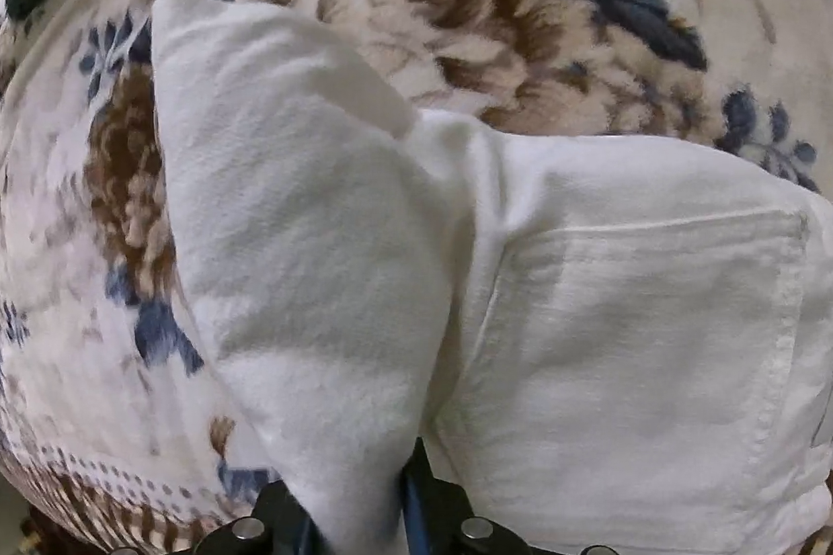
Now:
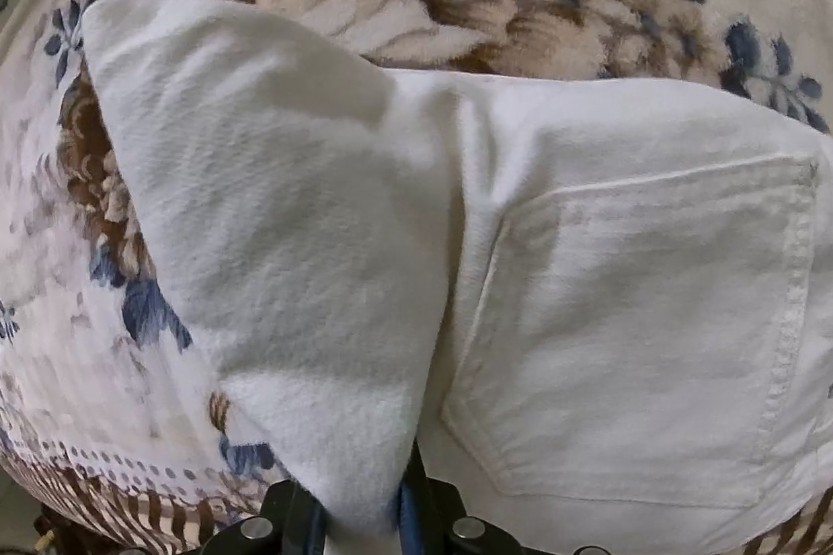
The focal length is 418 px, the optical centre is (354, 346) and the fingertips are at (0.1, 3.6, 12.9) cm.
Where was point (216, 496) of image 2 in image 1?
[209, 516]
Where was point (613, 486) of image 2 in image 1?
[599, 527]
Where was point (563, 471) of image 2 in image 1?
[550, 511]
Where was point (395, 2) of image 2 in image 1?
[413, 63]
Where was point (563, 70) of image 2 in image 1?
[565, 136]
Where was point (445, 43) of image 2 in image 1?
[458, 104]
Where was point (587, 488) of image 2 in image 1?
[573, 530]
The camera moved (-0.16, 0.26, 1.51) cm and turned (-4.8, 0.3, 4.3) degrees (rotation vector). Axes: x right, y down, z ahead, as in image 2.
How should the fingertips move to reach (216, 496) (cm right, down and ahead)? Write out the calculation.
Match in image 1: (209, 516)
Lens distortion: too large to triangulate
Depth by eye ≈ 32.0 cm
Right of the camera ≈ -11.6 cm
Down from the camera ≈ 12.6 cm
From the fingertips = (right, down, depth) - fingertips = (-11.6, 12.6, 32.0) - (0.1, 3.6, 12.9) = (-11.7, 9.0, 19.1) cm
Between the fingers? no
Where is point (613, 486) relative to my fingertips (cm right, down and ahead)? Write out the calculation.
Match in image 1: (599, 527)
Lens distortion: too large to triangulate
Depth by eye ≈ 15.2 cm
Right of the camera ≈ 11.5 cm
Down from the camera ≈ 6.2 cm
From the fingertips = (right, down, depth) - fingertips = (11.5, 6.2, 15.2) - (0.1, 3.6, 12.9) = (11.4, 2.6, 2.3) cm
Between the fingers? no
